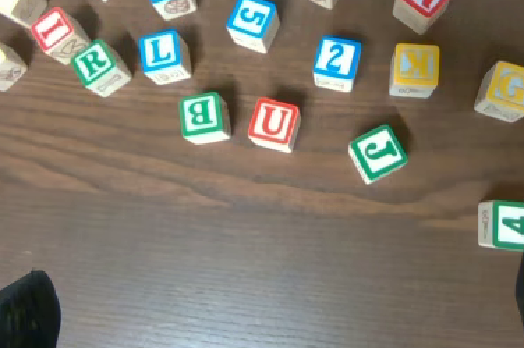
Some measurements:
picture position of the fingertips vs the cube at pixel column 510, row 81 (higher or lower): Lower.
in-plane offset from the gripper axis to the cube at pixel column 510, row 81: Right by 160mm, down by 24mm.
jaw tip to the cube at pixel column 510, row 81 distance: 276mm.
